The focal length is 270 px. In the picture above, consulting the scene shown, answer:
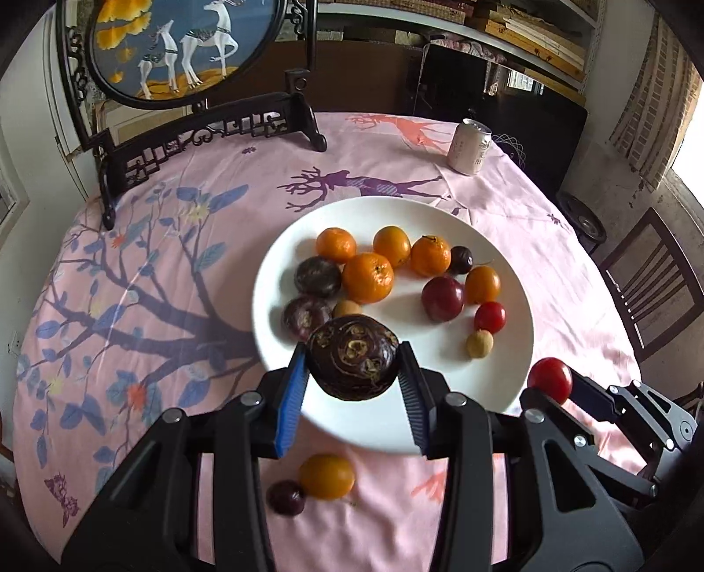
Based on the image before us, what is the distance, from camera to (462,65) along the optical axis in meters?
1.794

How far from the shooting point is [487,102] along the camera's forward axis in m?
1.803

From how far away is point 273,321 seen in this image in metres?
0.205

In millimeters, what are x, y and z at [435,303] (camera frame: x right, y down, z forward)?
(71, 21, 222)

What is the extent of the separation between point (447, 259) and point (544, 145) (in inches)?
57.55

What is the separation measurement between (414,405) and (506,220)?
0.351 metres

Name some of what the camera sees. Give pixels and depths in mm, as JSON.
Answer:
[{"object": "white oval plate", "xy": [506, 281], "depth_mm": 249}]

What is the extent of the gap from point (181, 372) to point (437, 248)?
0.844ft

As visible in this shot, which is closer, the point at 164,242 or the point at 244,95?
the point at 164,242

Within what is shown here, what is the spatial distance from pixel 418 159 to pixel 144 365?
478 mm

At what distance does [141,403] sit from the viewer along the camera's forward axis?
0.165 meters

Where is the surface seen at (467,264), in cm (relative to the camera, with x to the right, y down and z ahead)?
(11.5, -1.5, 25.5)

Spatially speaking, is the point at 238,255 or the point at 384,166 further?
the point at 384,166

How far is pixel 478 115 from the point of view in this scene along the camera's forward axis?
6.332 ft

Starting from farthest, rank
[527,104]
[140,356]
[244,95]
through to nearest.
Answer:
[527,104]
[244,95]
[140,356]

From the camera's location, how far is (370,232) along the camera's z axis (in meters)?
0.286

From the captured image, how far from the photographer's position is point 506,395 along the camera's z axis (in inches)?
6.96

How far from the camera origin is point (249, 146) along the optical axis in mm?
408
